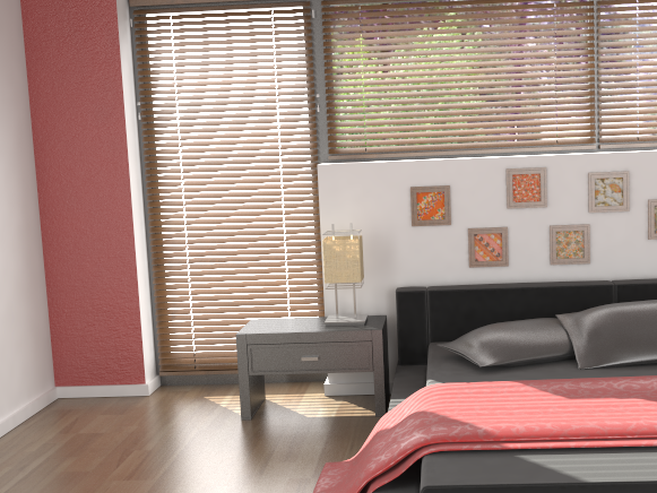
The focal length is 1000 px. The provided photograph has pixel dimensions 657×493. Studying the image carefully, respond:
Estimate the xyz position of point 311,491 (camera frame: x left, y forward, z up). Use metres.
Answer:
(0.06, 3.79, -0.93)

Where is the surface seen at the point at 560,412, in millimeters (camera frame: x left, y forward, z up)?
(-795, 3385, -568)

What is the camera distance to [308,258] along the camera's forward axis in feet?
17.9

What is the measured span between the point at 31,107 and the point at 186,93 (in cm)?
80

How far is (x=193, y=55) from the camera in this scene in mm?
5412

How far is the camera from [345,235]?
5136 millimetres

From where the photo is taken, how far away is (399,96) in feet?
17.4

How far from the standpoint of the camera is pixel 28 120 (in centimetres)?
533

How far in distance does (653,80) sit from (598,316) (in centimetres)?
154

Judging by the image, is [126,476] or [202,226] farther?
[202,226]

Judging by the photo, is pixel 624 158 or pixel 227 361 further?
pixel 227 361

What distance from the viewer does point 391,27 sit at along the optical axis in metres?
5.27

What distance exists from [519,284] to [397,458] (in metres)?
1.91

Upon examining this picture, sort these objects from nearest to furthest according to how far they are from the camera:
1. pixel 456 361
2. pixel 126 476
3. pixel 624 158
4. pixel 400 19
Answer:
1. pixel 126 476
2. pixel 456 361
3. pixel 624 158
4. pixel 400 19

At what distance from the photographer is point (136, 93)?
216 inches

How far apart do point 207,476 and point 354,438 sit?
28.8 inches

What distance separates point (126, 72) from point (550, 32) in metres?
2.22

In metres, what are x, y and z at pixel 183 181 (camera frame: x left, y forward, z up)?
(0.78, 5.50, 0.35)

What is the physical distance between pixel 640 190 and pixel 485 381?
1.51m

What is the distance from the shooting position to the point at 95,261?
540 centimetres

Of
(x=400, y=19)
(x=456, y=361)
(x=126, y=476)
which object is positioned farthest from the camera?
(x=400, y=19)

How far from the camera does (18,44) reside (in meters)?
5.24
